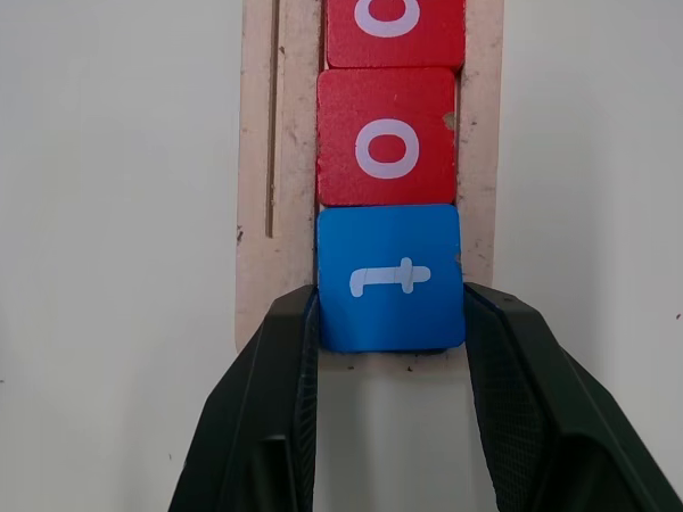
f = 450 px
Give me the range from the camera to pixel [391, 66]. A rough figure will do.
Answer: 10 cm
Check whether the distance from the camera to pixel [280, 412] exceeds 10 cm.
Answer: nope
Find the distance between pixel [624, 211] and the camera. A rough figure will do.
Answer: 12 cm
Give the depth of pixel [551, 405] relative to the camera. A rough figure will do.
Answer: 6 cm
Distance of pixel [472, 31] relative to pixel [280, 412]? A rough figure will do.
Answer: 10 cm
